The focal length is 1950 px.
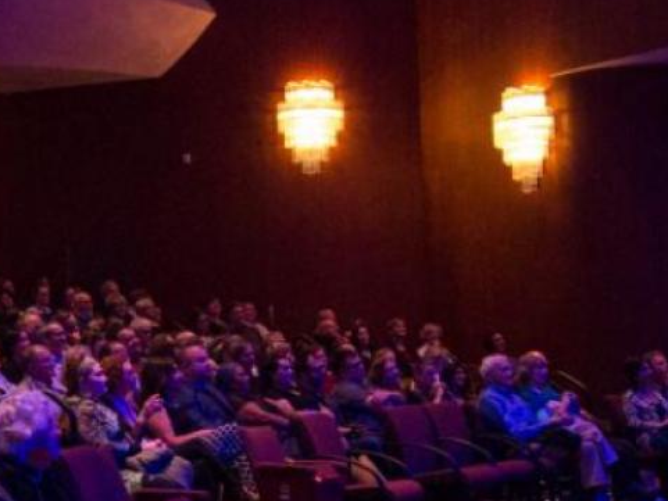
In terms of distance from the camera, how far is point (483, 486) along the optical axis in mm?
8370

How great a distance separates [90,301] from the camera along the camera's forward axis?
37.7 feet

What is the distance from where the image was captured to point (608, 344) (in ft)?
38.1

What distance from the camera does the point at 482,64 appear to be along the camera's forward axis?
469 inches

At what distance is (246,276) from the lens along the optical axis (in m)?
12.4

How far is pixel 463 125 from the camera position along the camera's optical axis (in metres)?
12.0

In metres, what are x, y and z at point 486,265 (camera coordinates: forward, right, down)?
(11.93, 0.88, 0.09)

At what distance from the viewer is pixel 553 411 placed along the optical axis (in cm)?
985

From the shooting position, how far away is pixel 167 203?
12612mm

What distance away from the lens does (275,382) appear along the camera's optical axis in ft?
31.5
